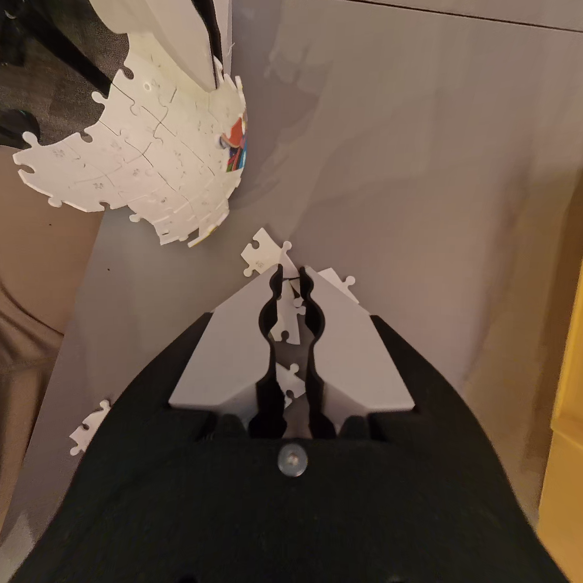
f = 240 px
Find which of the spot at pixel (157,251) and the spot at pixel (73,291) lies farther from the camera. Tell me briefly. the spot at pixel (73,291)
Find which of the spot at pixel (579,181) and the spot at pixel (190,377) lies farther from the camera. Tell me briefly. the spot at pixel (579,181)
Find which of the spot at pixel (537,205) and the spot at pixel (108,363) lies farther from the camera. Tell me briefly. the spot at pixel (108,363)
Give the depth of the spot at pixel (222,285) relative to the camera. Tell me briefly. About 16.7 cm from the camera.
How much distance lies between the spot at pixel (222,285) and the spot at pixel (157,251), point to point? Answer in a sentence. They're about 5.7 cm apart.
